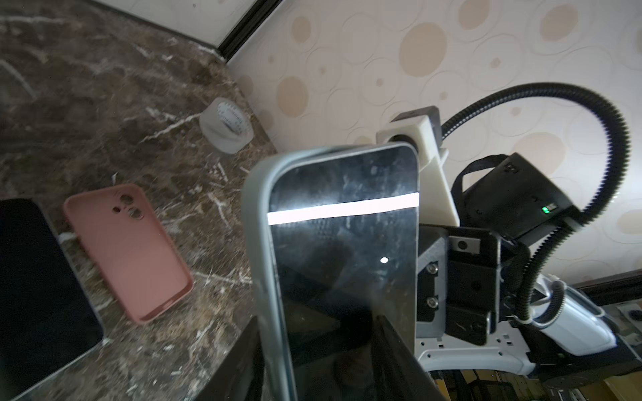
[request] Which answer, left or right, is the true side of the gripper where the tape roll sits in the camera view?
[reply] Left.
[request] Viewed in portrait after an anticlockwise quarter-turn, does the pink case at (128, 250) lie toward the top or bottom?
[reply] Bottom.
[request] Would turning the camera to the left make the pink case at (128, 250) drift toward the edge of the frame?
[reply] No.
